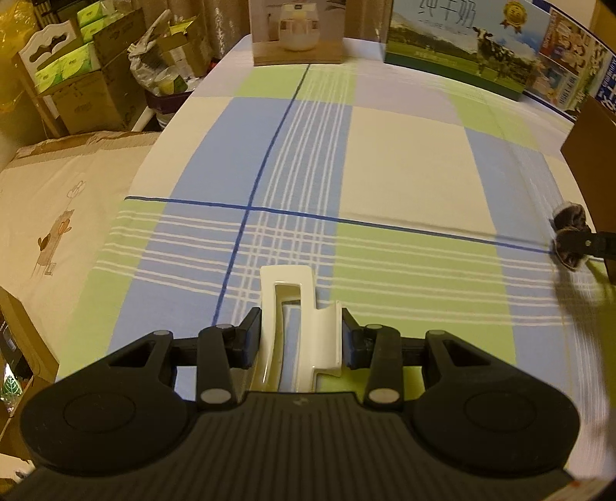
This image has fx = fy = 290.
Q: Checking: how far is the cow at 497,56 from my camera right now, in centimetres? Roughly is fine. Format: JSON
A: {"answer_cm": 32}
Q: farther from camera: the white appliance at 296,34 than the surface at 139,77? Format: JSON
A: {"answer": false}
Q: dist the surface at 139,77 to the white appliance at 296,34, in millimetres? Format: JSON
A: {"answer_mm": 676}
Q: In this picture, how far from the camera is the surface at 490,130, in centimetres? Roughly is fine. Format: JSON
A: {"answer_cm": 31}
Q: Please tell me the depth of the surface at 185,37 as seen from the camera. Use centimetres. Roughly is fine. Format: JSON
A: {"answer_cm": 65}
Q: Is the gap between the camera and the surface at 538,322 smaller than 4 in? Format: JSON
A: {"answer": false}
